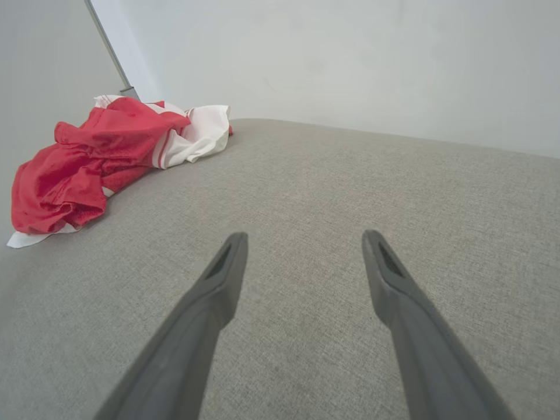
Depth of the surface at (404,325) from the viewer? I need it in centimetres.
6.9 cm
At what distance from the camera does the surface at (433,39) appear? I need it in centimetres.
42.9 cm
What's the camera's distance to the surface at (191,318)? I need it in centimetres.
7.2 cm
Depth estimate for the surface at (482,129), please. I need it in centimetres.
43.9 cm
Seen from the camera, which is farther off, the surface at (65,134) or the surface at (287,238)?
the surface at (65,134)
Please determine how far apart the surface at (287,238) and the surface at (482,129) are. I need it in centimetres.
41.7 cm
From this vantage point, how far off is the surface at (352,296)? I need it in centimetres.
17.6 cm
